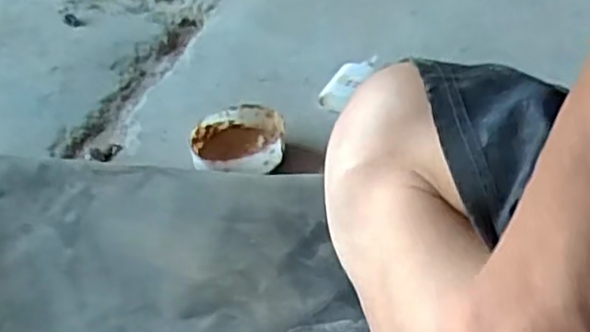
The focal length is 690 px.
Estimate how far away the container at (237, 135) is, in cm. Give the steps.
Edges: (189, 138), (284, 138)
Real size ≈ 9.8 cm
Size in the image = 284 − 189 = 95 px
Depth = focal length × real size / size in the image = 690 × 9.8 / 95 = 71.2 cm
